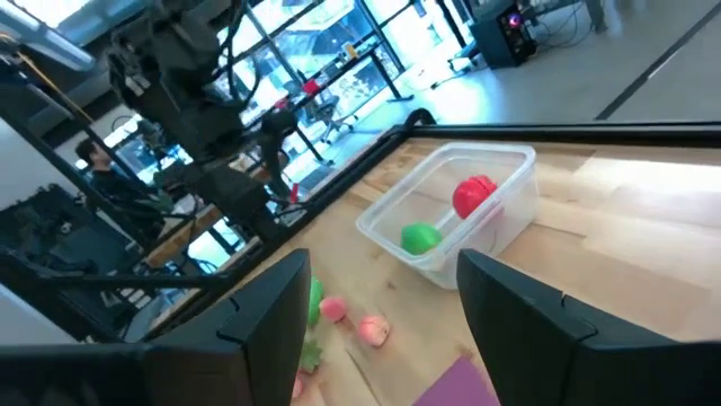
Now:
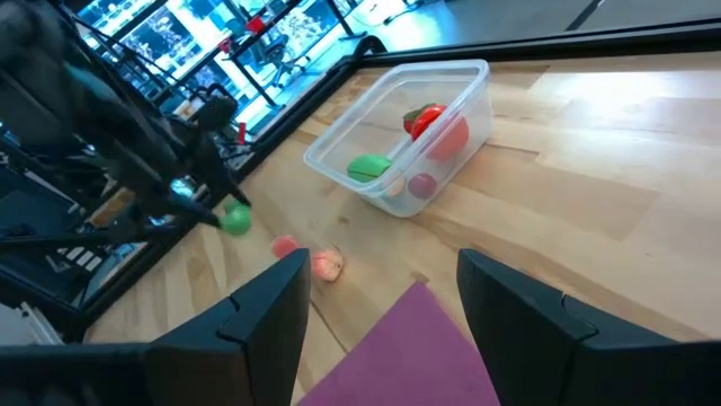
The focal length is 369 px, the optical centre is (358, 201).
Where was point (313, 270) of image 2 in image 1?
[359, 332]
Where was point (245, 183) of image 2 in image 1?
[295, 239]
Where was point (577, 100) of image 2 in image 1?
[624, 188]
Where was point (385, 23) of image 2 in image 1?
[432, 87]
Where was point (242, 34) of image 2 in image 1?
[298, 94]
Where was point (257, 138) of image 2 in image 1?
[309, 196]
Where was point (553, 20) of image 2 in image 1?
[601, 91]
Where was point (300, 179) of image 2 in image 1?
[348, 240]
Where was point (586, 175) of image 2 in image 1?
[635, 264]
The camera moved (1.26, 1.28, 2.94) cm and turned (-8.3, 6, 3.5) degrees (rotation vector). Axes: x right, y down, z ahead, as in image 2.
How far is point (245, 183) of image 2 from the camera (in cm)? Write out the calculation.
Match in image 1: (295, 239)
Lens distortion: small
Corrected for the turn = (295, 239) rotated by (8.3, -6, -3.5) degrees = (256, 191)
Disparity in x = 256 - 245 = 11 px
Pixels from centre = 256 - 358 = -102 px
Depth = (focal length * move right - pixels from centre * move ahead) / disparity = (369 * 1.26 - (-102) * 2.94) / 11 = (464.94 - (-299.88)) / 11 = 764.82 / 11 = 69.5 cm
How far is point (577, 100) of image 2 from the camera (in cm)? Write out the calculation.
Match in image 1: (624, 188)
Lens distortion: small
Corrected for the turn = (624, 188) rotated by (8.3, -6, -3.5) degrees = (571, 122)
Disparity in y = 122 - 100 = 22 px
Pixels from centre = 122 - 201 = -79 px
Depth = (focal length * move down - pixels from centre * move ahead) / disparity = (369 * 1.28 - (-79) * 2.94) / 22 = (472.32 - (-232.26)) / 22 = 704.58 / 22 = 32.0 cm
